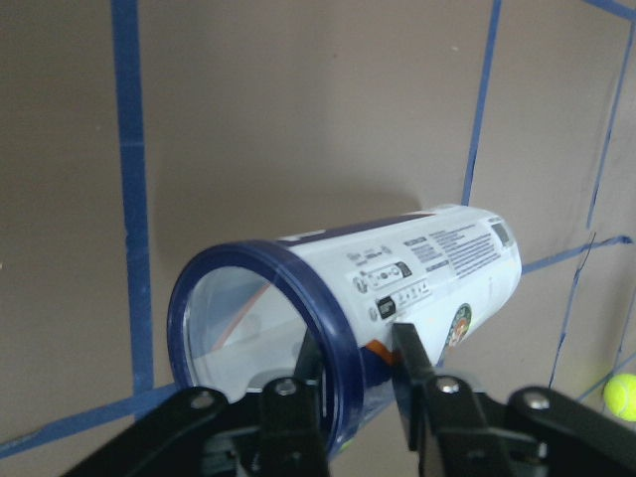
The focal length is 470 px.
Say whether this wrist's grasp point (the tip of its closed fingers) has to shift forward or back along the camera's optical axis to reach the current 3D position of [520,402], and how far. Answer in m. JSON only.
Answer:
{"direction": "back", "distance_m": 0.052}

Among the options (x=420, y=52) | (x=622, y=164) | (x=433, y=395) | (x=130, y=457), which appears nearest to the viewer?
(x=130, y=457)

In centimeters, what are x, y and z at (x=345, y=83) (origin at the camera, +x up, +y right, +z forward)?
(8.3, 1.0, 25.0)

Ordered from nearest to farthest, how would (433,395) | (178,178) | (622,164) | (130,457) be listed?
(130,457) → (433,395) → (178,178) → (622,164)

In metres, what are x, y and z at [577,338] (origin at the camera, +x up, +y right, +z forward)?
(-0.133, 0.330, 0.609)

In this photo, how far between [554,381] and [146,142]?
58.3 centimetres

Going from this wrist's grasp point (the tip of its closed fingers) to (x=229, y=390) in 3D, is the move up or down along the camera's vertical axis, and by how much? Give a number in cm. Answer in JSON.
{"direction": "down", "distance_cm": 2.5}

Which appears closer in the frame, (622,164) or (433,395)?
(433,395)

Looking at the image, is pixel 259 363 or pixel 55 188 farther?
pixel 259 363

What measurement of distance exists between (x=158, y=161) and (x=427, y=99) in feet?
0.57

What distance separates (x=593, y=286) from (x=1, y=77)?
0.64 metres

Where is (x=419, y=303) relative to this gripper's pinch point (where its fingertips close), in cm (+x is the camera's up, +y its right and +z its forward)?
(1.3, 2.5, 2.1)

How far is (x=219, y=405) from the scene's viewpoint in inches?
4.23

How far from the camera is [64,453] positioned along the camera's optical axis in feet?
0.68

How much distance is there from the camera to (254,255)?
0.15 m

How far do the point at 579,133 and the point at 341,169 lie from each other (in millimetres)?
304

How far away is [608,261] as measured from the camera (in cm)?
60.0

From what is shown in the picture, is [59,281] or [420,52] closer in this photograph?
[59,281]

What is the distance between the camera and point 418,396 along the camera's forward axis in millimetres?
120

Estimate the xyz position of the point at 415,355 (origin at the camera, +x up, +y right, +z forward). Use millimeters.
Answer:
(-34, 26, 134)

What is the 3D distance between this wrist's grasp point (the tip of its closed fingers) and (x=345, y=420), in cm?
2.6

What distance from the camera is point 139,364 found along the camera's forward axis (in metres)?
0.22

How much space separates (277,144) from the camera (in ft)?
0.77

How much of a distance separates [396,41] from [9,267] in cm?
22.1

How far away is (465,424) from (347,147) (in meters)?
0.19

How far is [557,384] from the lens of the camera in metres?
0.60

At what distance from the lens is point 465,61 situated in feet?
1.01
